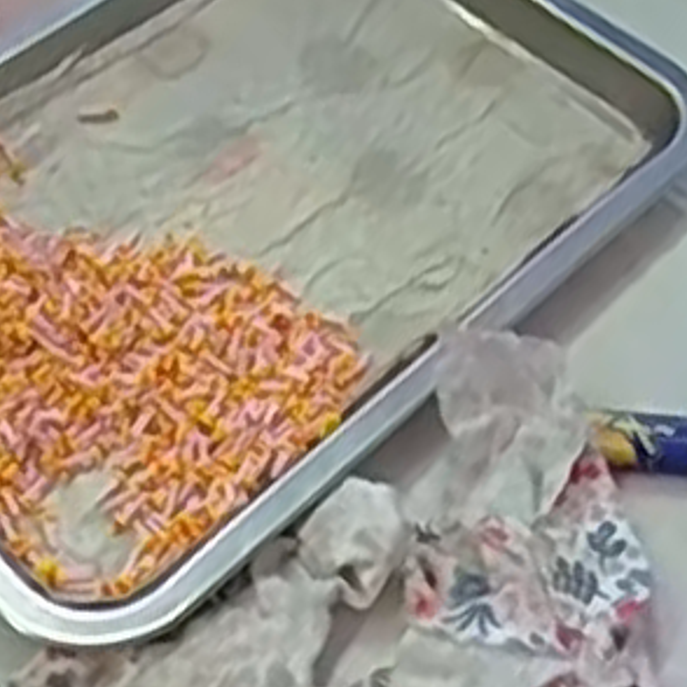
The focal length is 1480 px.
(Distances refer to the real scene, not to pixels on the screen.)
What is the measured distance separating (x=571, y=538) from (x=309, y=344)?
0.104 metres

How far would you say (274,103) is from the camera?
0.552 meters

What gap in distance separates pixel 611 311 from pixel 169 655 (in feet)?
0.627

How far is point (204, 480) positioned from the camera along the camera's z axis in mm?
452

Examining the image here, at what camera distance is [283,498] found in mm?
432

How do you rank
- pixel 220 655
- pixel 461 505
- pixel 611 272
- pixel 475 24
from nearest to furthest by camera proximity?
pixel 220 655
pixel 461 505
pixel 611 272
pixel 475 24

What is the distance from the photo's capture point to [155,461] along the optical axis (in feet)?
1.496

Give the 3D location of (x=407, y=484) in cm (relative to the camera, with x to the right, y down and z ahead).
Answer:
(2.0, 4.4, 46.0)

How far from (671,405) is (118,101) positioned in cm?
22.7

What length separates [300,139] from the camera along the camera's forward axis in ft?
1.772

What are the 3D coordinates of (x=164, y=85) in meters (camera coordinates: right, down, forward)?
(-0.067, -0.097, 0.552)

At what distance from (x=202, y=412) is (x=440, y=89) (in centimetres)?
17.1

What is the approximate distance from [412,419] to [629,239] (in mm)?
117

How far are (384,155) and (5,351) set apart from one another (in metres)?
0.159

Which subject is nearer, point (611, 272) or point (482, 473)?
point (482, 473)

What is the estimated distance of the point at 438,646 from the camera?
419 millimetres

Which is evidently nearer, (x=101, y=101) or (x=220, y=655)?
(x=220, y=655)

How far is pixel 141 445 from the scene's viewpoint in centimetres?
45.8

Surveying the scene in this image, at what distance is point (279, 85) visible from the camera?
0.557 metres

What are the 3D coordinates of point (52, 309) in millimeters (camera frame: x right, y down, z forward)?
(-93, -11, 473)

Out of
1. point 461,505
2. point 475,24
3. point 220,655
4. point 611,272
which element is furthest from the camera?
point 475,24

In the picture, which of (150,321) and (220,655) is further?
(150,321)

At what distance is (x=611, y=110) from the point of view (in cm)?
55.4
